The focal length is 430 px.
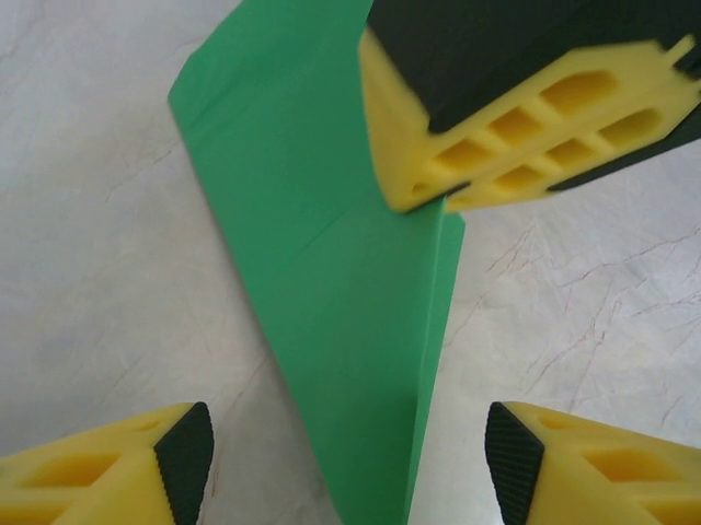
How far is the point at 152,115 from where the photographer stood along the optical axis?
176 mm

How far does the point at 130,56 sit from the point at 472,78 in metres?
0.18

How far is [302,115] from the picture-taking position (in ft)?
0.54

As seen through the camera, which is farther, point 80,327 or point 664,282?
point 664,282

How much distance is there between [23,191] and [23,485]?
0.13m

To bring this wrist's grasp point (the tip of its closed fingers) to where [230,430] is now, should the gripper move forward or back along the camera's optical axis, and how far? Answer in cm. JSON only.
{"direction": "forward", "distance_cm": 3.9}

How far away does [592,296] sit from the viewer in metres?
0.18

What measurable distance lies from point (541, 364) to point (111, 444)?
0.14m

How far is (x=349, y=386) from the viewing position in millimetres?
130

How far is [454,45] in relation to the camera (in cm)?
7.1

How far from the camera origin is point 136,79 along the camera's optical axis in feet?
0.60

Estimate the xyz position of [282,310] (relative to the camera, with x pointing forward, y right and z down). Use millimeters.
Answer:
(144, -21, 15)

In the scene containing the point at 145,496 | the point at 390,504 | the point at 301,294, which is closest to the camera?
the point at 145,496

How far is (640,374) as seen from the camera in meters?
0.17

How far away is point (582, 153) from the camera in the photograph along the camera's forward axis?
0.294 feet

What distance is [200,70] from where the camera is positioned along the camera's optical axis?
0.594 feet

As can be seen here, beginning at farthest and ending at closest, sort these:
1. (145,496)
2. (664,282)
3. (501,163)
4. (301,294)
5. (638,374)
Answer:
(664,282), (638,374), (301,294), (501,163), (145,496)

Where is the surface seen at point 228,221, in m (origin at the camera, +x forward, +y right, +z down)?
(0.159, -0.043, -0.016)

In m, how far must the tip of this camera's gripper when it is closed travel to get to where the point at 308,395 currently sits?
0.04

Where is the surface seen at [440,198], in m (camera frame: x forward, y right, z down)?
(0.103, 0.023, -0.016)

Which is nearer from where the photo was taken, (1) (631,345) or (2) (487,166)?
(2) (487,166)

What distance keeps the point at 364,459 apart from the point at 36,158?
0.16 meters

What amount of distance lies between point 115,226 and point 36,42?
3.88 inches

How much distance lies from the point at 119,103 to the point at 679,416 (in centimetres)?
25.4

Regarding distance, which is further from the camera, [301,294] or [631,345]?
[631,345]

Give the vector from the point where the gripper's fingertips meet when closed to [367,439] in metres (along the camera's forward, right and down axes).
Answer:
(0.034, 0.006, 0.017)

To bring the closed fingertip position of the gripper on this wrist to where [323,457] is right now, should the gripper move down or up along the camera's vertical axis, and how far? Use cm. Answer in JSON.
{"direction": "down", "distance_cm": 2.4}
